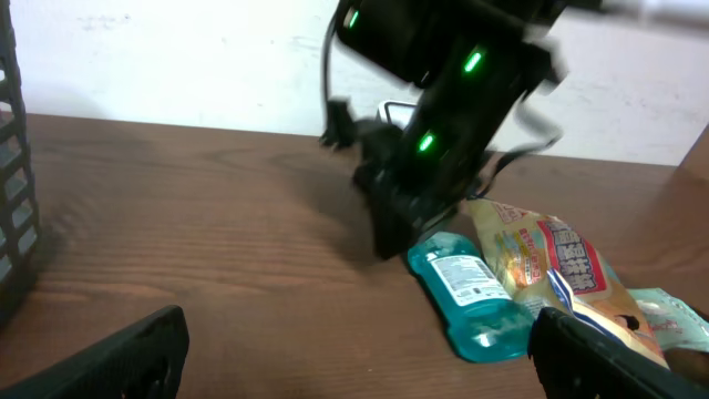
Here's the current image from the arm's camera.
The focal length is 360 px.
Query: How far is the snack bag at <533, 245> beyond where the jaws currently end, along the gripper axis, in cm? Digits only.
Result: 24.0
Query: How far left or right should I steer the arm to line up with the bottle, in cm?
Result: right 11.2
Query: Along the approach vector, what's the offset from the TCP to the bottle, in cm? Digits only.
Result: 15.7
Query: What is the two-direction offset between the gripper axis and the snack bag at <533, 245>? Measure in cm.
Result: right 18.1, down 13.1
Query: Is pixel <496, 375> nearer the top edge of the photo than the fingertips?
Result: no
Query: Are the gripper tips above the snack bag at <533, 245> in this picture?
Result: no
